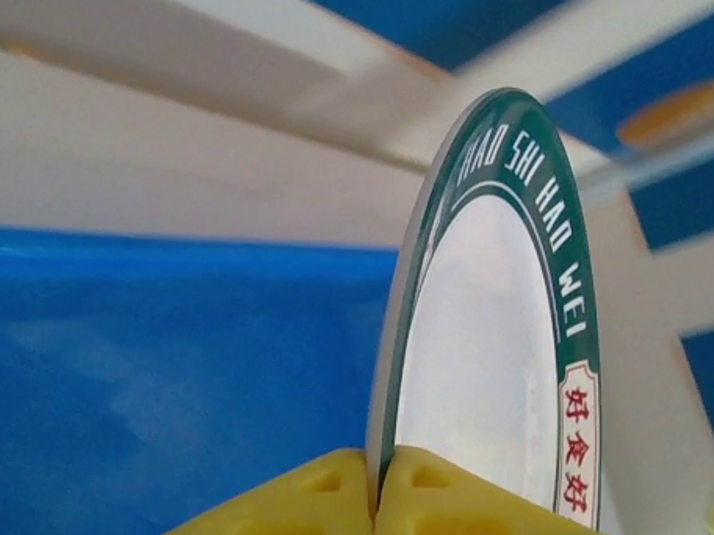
[request] Hey, which is nearer the camera, the surface at [96, 251] or the surface at [151, 183]?
[reply] surface at [96, 251]
[request] I'd like the distance from the camera to the surface at [154, 380]. (in metres) Just the number.
[reply] 0.372
[request] I want to know how far the surface at [436, 312] is from the surface at [151, 183]. (in metres) Just the number.
[reply] 0.331
